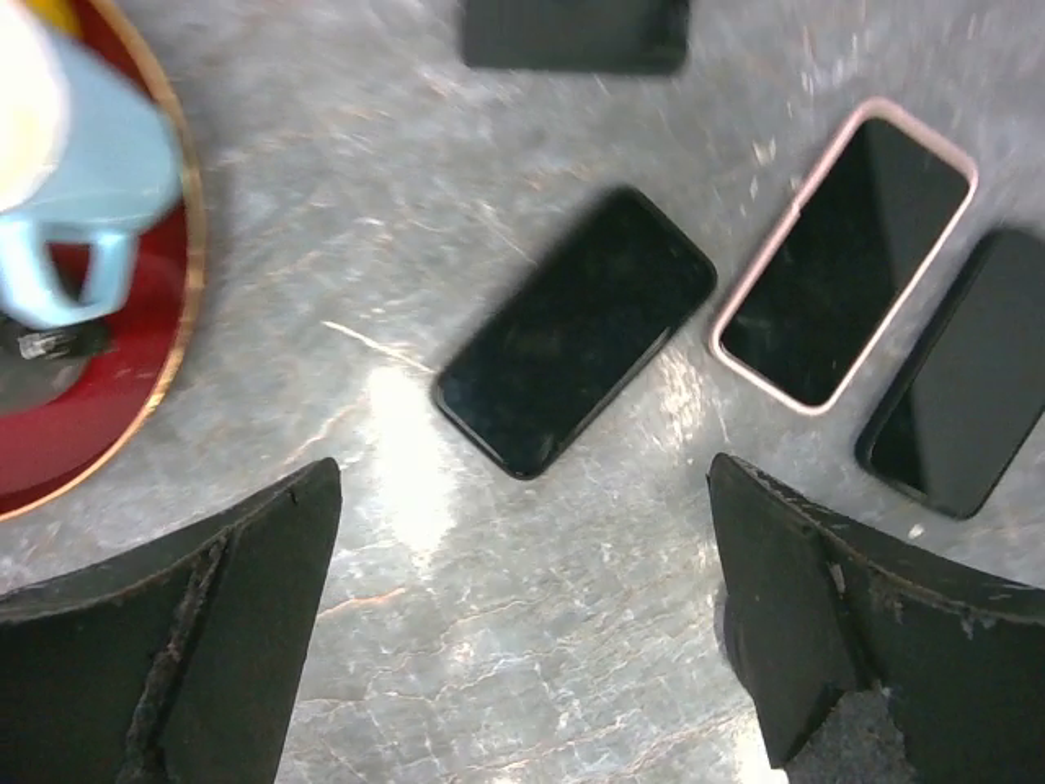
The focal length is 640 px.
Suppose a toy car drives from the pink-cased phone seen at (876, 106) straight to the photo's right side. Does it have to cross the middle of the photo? no
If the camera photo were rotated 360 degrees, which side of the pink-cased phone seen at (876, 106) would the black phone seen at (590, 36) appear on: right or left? left
